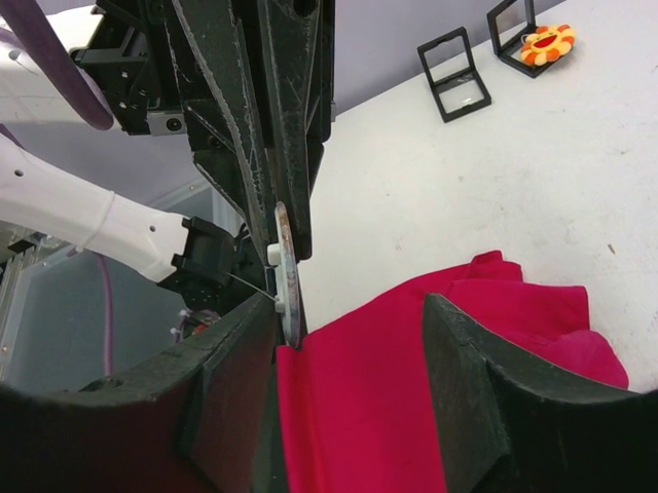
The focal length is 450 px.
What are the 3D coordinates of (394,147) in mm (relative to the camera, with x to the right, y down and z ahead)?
(94, -142, 634)

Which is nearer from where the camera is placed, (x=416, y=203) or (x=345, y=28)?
(x=416, y=203)

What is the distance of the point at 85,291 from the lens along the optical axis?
0.778m

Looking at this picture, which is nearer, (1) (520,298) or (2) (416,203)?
(1) (520,298)

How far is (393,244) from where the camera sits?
55.4 cm

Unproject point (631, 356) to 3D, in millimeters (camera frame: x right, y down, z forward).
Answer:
(272, 99, 381)

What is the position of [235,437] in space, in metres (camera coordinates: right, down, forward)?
(-0.020, 0.041, 0.097)

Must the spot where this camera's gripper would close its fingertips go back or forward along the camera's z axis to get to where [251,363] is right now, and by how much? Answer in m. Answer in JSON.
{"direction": "back", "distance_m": 0.039}

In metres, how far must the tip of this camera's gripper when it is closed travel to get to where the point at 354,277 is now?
0.408

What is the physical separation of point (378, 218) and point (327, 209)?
8.5cm

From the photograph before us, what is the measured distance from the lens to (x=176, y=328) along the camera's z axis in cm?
63.3

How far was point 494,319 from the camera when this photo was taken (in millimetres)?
418

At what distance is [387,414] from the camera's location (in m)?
0.452

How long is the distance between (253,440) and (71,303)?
0.784 m

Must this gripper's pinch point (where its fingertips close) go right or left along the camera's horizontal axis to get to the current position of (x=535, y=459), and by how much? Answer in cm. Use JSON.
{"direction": "right", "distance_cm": 2.0}

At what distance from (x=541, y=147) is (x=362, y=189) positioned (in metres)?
0.236

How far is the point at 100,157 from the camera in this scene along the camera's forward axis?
737 mm

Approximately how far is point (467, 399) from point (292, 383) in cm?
44.0

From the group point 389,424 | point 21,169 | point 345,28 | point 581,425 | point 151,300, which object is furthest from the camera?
point 151,300

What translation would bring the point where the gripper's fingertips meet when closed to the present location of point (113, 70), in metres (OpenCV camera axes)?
(-0.129, -0.119, 0.112)

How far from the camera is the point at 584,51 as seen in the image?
566 mm

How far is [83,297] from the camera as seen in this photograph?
2.530 feet

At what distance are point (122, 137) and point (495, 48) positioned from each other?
1.892ft

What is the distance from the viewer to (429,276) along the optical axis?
506mm

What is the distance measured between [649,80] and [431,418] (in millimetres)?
469

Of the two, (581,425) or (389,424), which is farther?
(389,424)

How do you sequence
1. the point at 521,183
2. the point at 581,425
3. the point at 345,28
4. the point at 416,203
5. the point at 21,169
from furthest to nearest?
the point at 345,28
the point at 416,203
the point at 521,183
the point at 21,169
the point at 581,425
